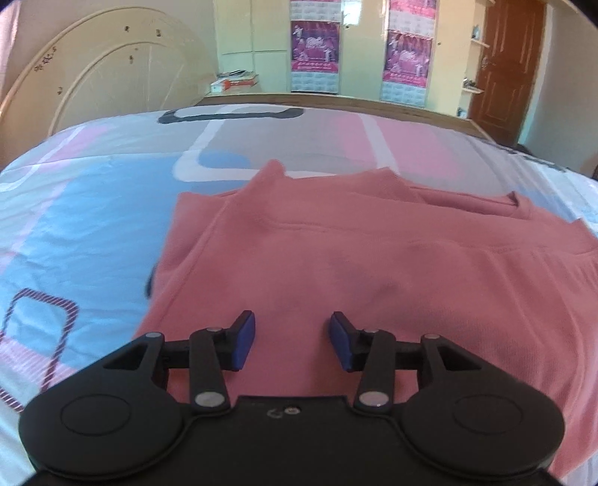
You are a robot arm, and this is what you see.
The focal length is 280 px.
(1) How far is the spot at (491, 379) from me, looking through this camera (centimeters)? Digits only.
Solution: 5.8
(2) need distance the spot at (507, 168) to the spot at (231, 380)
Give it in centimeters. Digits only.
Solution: 44.1
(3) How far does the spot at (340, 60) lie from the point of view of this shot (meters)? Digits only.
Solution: 1.821
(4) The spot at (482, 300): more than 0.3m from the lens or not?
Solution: no
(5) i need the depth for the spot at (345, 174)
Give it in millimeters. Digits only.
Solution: 269
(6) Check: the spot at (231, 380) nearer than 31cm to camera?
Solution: yes
